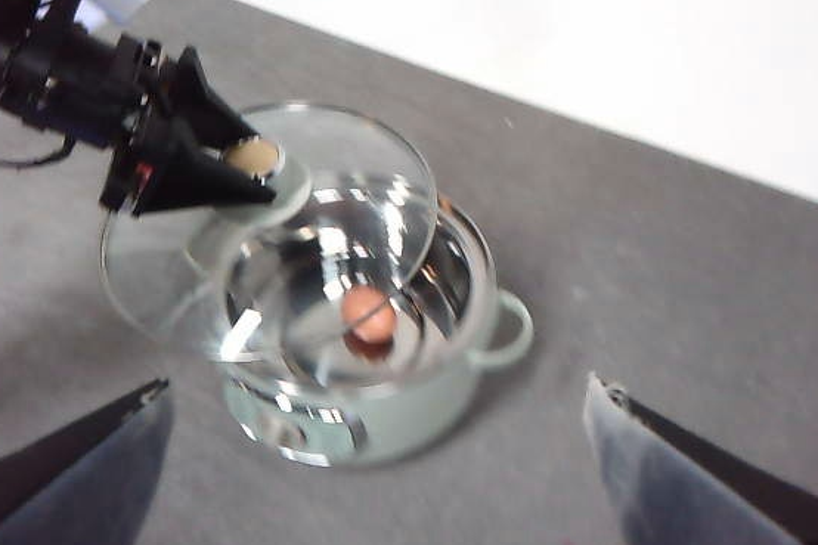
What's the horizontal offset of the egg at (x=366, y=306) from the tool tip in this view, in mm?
left: 21
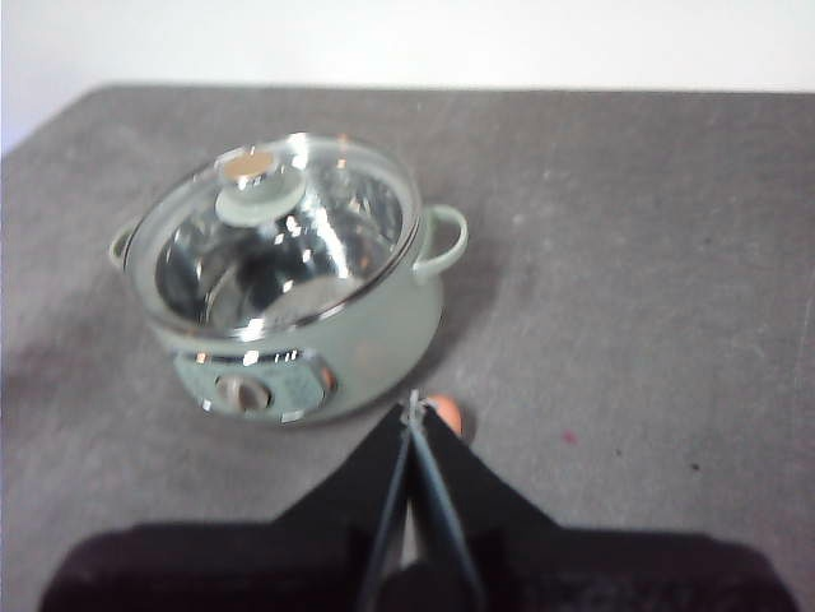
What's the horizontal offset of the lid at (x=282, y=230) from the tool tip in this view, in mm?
left: 125
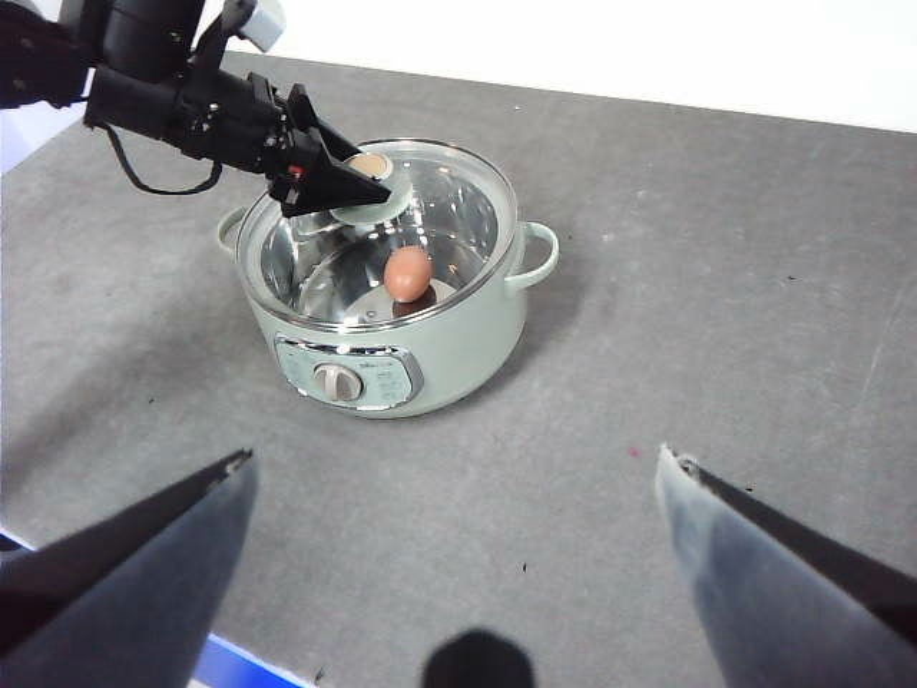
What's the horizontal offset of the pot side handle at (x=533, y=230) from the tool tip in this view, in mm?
right: 55
